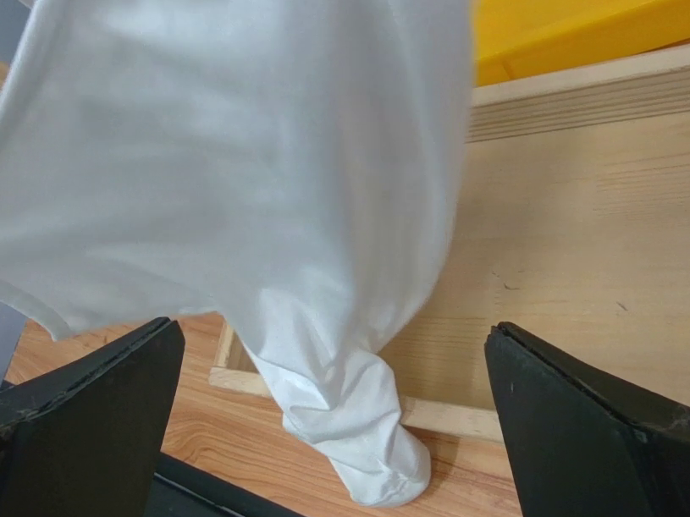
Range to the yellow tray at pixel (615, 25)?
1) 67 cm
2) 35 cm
2) 35 cm
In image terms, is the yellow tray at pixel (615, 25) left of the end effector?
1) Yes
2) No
2) No
